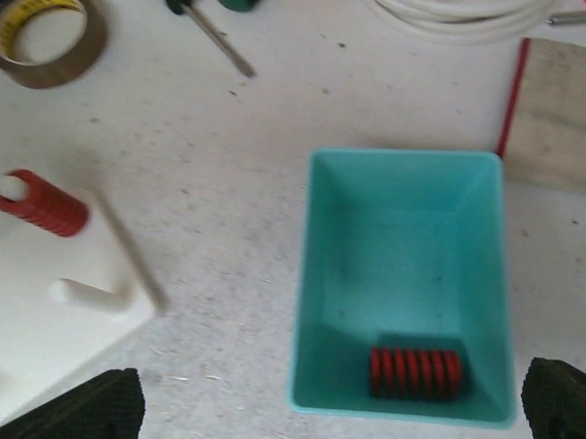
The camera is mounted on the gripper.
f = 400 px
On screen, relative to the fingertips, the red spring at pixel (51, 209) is higher.
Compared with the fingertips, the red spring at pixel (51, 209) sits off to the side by 0.181 metres to the left.
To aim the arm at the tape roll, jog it 0.222 metres to the left and 0.057 metres up.
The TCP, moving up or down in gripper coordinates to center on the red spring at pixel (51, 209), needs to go 0.023 metres down.
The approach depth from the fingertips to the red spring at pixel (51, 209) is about 0.170 metres.
